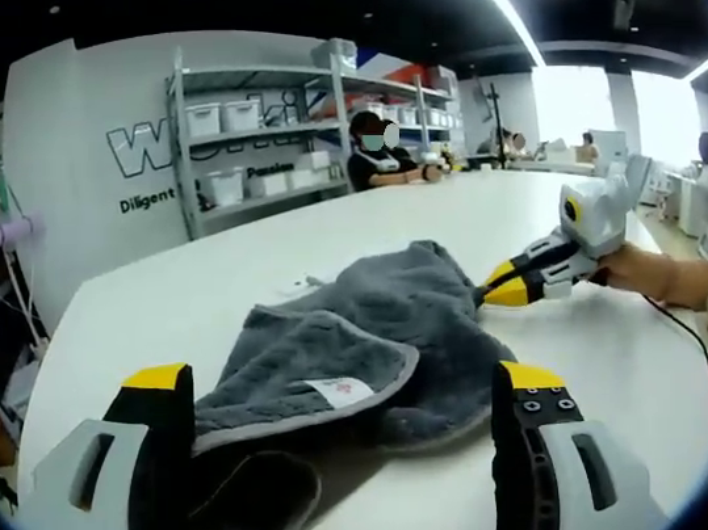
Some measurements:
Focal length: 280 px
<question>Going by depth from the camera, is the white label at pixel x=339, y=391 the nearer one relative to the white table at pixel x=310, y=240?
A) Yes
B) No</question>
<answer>A</answer>
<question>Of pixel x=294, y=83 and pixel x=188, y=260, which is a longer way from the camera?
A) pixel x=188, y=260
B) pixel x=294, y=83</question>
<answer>B</answer>
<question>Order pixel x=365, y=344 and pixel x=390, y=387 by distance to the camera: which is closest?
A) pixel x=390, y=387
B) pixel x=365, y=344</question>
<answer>A</answer>
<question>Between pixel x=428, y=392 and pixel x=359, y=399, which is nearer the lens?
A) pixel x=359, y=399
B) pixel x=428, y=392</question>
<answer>A</answer>
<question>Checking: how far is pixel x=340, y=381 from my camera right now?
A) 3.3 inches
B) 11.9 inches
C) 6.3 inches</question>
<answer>C</answer>
